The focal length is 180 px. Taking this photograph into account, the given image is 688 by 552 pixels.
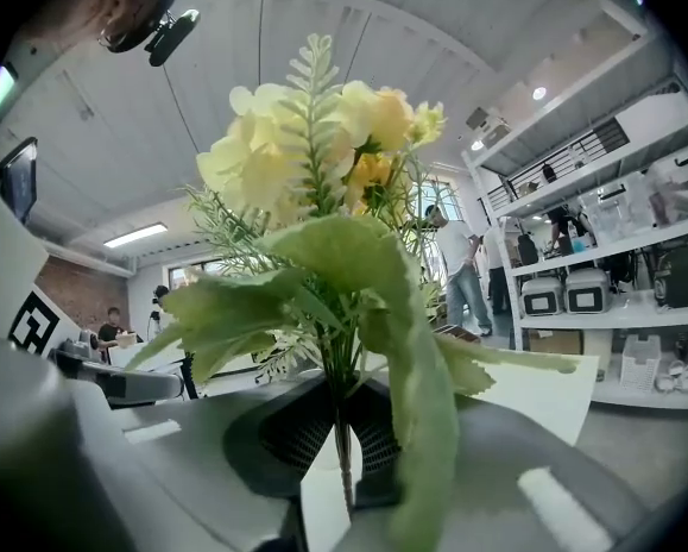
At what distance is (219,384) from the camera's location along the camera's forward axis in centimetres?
247.2

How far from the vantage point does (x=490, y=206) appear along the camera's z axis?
1.008 metres

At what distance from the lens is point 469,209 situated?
18.764 feet

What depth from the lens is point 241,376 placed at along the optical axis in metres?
2.862

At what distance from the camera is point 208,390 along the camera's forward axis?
2228mm

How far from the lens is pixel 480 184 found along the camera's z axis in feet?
3.443

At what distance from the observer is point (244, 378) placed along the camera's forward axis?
8.956 ft

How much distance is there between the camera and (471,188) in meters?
5.891
